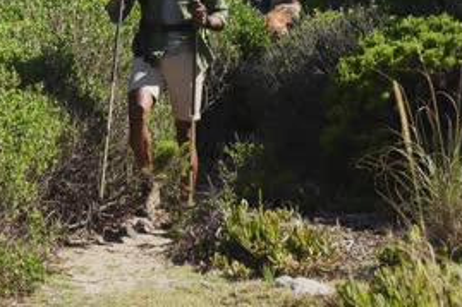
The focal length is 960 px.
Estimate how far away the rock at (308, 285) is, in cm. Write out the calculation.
Endpoints: (273, 282), (335, 289)
Real span ~ 36.6 cm
Span in pixels = sqrt((335 - 273)**2 + (289 - 282)**2) = 62 px
Distance = focal length * real span / span in pixels = 960 * 36.6 / 62 = 566.7 cm
